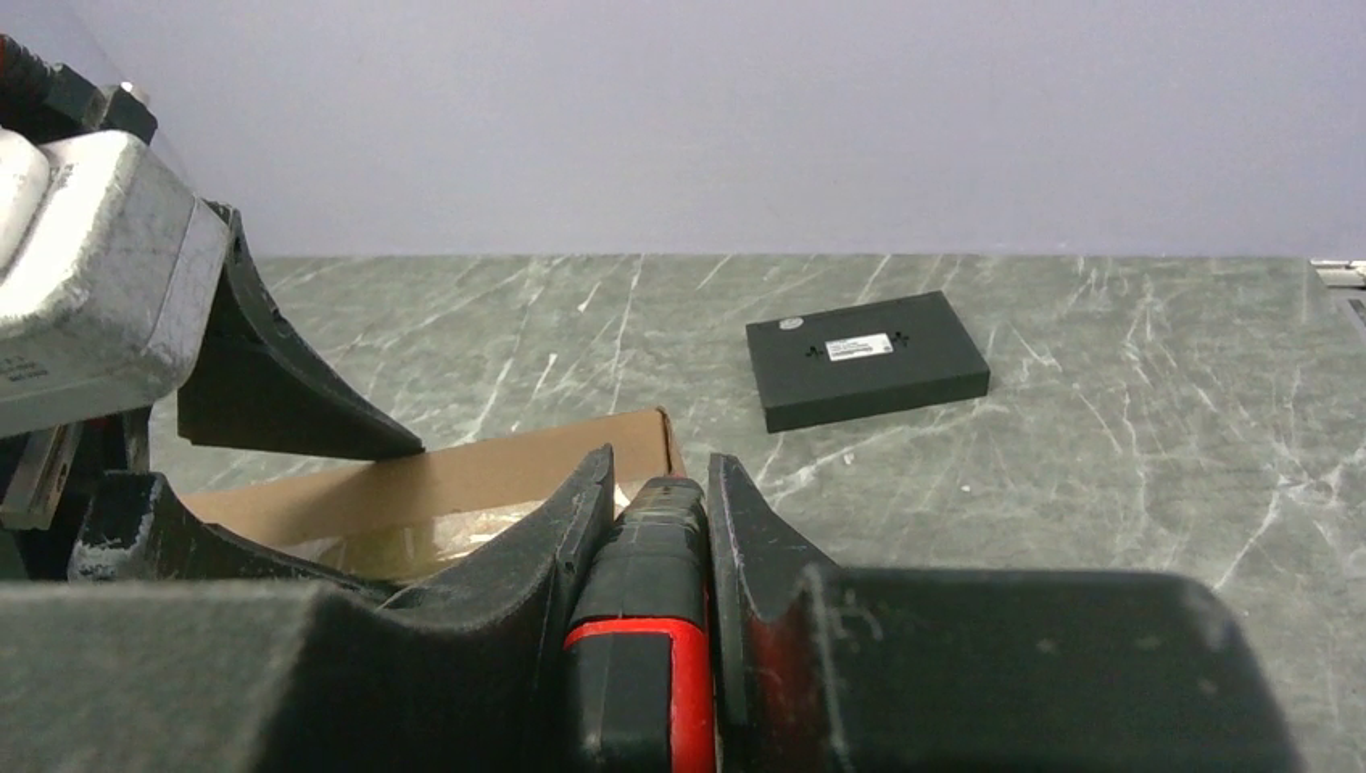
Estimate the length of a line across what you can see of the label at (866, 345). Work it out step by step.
True size: about 4.6 cm
Edge pixels: (828, 352), (890, 342)
Size in the image = sqrt((890 - 828)^2 + (352 - 342)^2) = 63 px
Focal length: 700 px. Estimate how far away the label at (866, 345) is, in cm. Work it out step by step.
Distance from the camera = focal length * true size / size in the image = 700 * 4.6 / 63 = 51.1 cm
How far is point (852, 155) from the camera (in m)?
0.599
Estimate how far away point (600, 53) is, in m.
0.596
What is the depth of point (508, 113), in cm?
65.6
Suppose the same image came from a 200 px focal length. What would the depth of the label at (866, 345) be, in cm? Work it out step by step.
Distance from the camera = focal length * true size / size in the image = 200 * 4.6 / 63 = 14.6 cm
